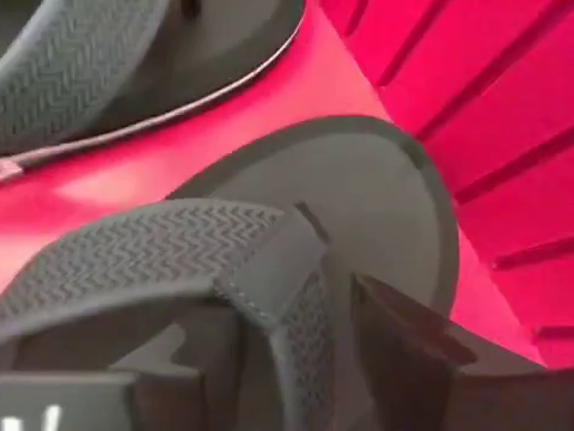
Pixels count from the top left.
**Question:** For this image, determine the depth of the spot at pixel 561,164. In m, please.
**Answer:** Estimated at 0.121 m.

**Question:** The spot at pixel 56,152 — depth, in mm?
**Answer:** 140 mm from the camera.

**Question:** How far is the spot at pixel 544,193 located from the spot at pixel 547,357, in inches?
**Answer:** Approximately 2.8 in.

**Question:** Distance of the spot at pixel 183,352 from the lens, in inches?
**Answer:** 2.4 in.

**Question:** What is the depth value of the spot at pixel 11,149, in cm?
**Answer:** That's 13.0 cm.

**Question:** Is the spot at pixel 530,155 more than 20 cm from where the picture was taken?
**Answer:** No.

